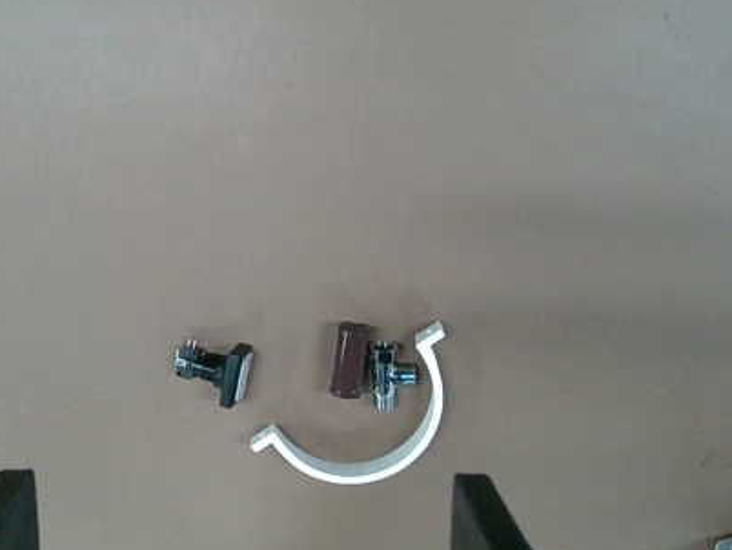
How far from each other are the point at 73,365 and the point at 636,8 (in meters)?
0.565

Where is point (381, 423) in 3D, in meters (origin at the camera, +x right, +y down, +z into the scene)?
(0.012, 0.133, 0.647)

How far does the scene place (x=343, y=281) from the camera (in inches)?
24.22

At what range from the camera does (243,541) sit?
670 millimetres

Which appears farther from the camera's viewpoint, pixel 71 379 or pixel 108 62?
pixel 71 379

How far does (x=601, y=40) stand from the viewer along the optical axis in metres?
0.578

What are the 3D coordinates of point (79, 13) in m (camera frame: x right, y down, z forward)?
(-0.237, -0.217, 0.554)

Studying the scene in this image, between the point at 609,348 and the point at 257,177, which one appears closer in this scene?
the point at 257,177

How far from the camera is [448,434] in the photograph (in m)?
0.651

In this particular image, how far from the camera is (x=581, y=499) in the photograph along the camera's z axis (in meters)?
0.671

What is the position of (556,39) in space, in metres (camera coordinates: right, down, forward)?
(0.151, -0.189, 0.576)

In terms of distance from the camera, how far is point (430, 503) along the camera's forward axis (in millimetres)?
666

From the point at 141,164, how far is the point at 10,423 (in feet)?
0.913

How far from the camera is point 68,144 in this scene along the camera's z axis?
578 mm

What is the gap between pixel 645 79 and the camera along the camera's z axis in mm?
586

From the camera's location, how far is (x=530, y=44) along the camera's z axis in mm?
576

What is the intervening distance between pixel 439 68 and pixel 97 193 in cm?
30.8

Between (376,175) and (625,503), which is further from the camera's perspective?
(625,503)

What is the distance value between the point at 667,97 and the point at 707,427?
0.952ft

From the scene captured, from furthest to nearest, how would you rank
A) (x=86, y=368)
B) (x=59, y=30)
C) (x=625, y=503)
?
1. (x=625, y=503)
2. (x=86, y=368)
3. (x=59, y=30)

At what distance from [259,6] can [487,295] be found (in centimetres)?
30.9

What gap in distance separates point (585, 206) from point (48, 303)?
474 mm

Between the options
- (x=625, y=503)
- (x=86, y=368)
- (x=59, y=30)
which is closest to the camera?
(x=59, y=30)
